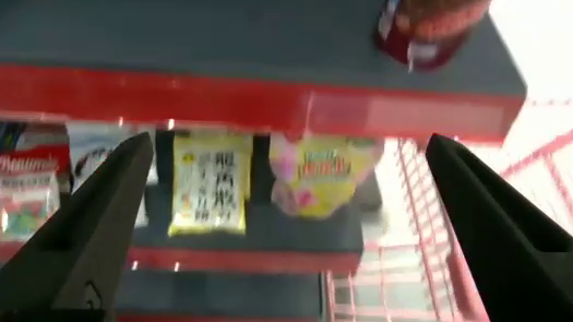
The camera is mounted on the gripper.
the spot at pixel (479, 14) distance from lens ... 0.250 meters
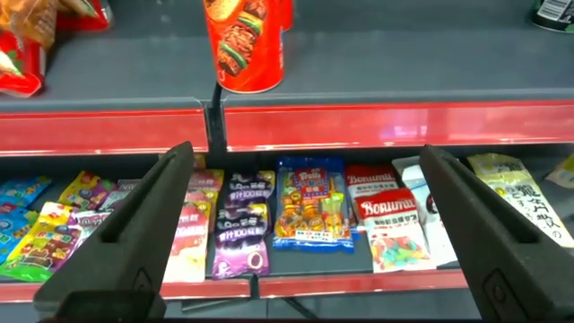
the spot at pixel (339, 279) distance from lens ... 0.557 meters
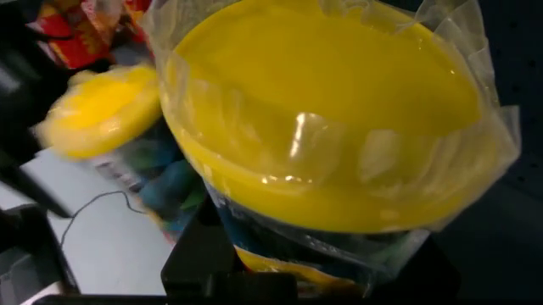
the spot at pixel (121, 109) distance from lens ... 0.129 meters
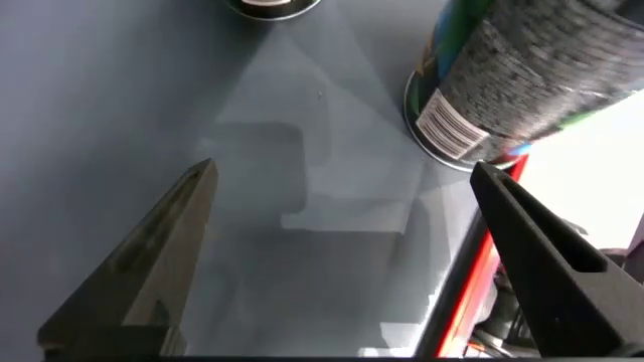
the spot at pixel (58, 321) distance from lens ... 0.067 meters
